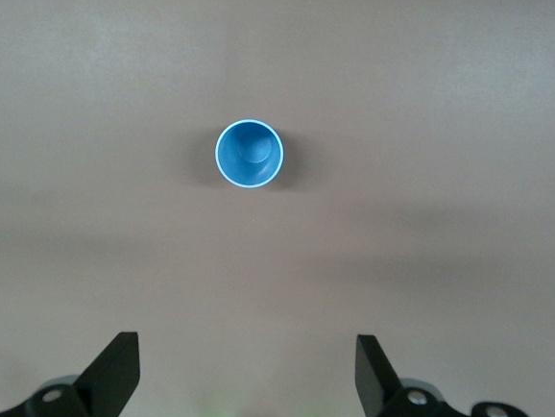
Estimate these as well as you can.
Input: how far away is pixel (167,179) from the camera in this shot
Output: 541 millimetres.
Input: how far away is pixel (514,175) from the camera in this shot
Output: 540 millimetres.
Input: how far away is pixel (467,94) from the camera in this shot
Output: 513 millimetres.
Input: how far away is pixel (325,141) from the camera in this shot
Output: 529 millimetres.
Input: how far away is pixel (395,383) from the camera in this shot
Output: 115 millimetres.
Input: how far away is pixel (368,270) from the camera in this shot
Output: 576 millimetres.
